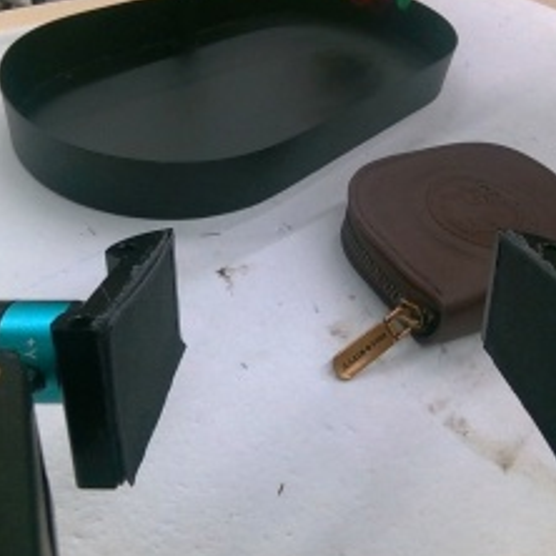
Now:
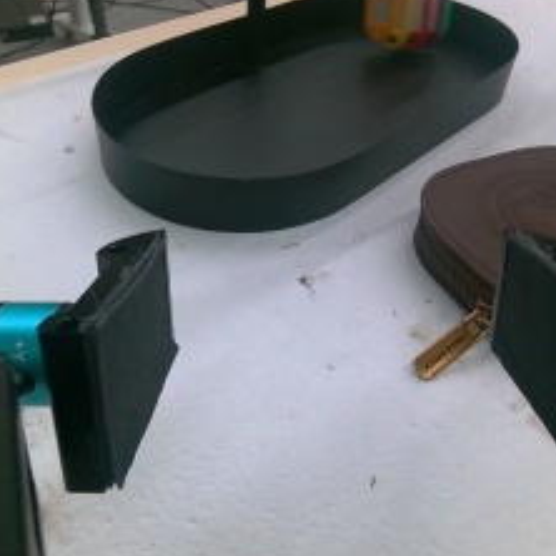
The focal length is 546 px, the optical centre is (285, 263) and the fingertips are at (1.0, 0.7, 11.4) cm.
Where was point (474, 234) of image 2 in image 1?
[401, 229]
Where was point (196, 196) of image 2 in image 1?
[114, 179]
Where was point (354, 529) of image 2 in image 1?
[256, 541]
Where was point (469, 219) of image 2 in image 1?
[396, 213]
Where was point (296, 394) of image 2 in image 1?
[205, 394]
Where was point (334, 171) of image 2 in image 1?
[264, 158]
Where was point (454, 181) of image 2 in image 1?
[383, 174]
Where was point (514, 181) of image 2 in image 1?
[445, 176]
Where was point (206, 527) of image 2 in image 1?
[93, 542]
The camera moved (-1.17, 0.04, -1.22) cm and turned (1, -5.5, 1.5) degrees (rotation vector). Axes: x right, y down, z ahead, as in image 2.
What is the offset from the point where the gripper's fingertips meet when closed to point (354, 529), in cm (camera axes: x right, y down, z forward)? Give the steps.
In image 1: (256, 541)
Lens distortion: small
Without the rotation = (256, 541) rotated by (-1, 5.5, -1.5) degrees = (316, 553)
Disparity in x = 316 - 354 = -38 px
Pixels from centre = 316 - 285 = 31 px
Depth = (focal length × move right - pixels from centre × move ahead) / disparity = (546 × (-1.17) - 31 × (-1.22)) / (-38) = (-638.82 - (-37.82)) / (-38) = -601 / (-38) = 15.8 cm
Right of the camera = (x - centre x) × depth / focal length = (354 - 285) × 15.8 / 546 = 2.0 cm
Down from the camera = (y - centre y) × depth / focal length = (529 - 263) × 15.8 / 546 = 7.7 cm
Offset = (right, down, depth) - fingertips = (2.0, 7.7, 15.8) - (1.0, 0.7, 11.4) = (1.0, 7.0, 4.4) cm
Between the fingers? no
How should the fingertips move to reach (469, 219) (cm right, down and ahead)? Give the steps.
In image 1: (396, 213)
Lens distortion: small
Without the rotation = (396, 213) rotated by (-1, 5.5, -1.5) degrees = (450, 218)
Disparity in x = 450 - 469 = -19 px
Pixels from centre = 450 - 285 = 165 px
Depth = (focal length × move right - pixels from centre × move ahead) / disparity = (546 × (-1.17) - 165 × (-1.22)) / (-19) = (-638.82 - (-201.3)) / (-19) = -437.52 / (-19) = 23.0 cm
Right of the camera = (x - centre x) × depth / focal length = (469 - 285) × 23.0 / 546 = 7.8 cm
Down from the camera = (y - centre y) × depth / focal length = (219 - 263) × 23.0 / 546 = -1.9 cm
Offset = (right, down, depth) - fingertips = (7.8, -1.9, 23.0) - (1.0, 0.7, 11.4) = (6.8, -2.6, 11.6) cm
Between the fingers? no
